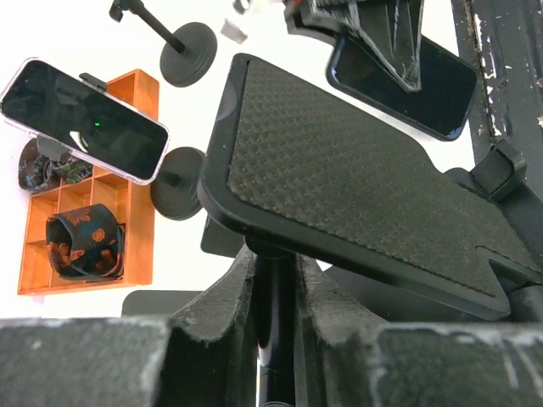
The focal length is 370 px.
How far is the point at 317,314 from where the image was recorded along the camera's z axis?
0.077 metres

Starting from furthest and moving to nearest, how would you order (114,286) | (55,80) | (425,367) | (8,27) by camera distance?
1. (8,27)
2. (114,286)
3. (55,80)
4. (425,367)

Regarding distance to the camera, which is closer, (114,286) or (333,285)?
(333,285)

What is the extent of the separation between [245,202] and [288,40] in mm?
518

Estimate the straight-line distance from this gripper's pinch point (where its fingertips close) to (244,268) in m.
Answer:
0.039

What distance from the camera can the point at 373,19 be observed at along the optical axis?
0.940 feet

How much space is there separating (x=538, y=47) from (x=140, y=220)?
532 millimetres

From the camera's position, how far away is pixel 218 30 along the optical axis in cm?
59.4

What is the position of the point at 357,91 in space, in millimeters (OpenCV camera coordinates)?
(73, -94, 307)

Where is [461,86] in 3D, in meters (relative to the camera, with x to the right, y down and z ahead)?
(0.176, -0.109, 0.332)

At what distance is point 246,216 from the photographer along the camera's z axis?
5.7cm

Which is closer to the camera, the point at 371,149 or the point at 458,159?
the point at 371,149

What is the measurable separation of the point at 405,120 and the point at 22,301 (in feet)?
2.235

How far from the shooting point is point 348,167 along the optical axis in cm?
7.9

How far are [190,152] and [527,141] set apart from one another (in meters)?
0.424

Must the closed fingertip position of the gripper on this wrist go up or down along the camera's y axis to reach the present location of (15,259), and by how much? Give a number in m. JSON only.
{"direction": "down", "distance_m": 0.077}

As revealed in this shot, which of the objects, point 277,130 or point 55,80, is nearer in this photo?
point 277,130

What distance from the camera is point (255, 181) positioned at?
62 mm

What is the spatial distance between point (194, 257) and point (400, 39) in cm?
37.2

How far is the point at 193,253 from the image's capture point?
518 millimetres

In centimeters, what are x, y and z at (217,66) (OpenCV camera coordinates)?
(-8.4, -21.5, 57.8)

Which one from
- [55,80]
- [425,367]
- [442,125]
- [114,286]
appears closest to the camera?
[425,367]

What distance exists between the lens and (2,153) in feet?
2.116

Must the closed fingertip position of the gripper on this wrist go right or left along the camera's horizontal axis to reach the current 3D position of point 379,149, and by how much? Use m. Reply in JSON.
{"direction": "right", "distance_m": 0.025}

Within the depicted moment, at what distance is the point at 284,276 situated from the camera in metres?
0.089

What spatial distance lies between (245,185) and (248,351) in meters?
0.038

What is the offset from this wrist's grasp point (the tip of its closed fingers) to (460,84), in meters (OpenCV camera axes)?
(0.172, -0.129, 0.182)
